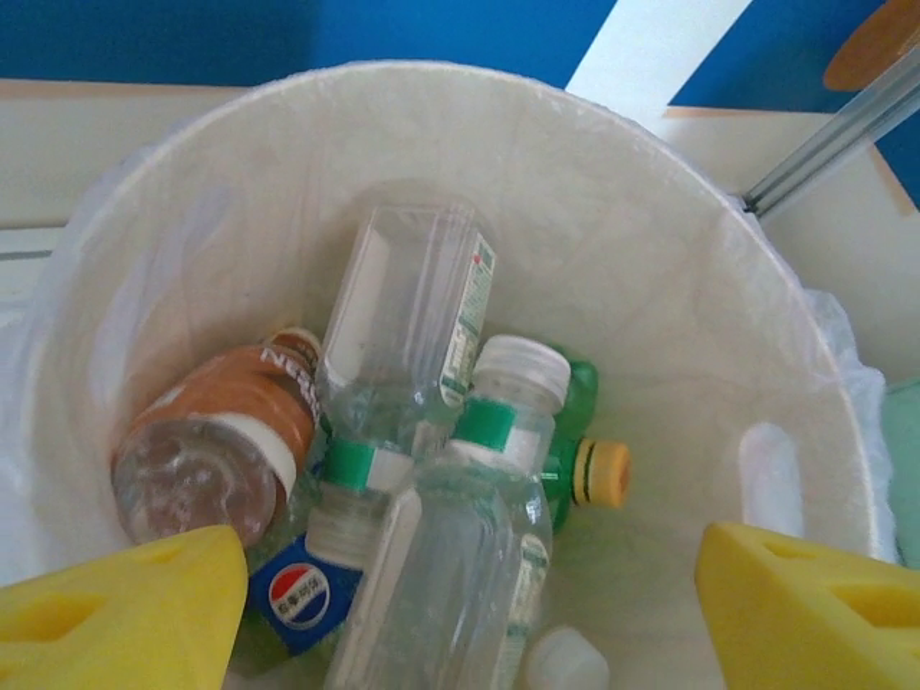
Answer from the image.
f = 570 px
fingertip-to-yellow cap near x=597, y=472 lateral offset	right 6 cm
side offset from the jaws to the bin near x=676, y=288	right 10 cm
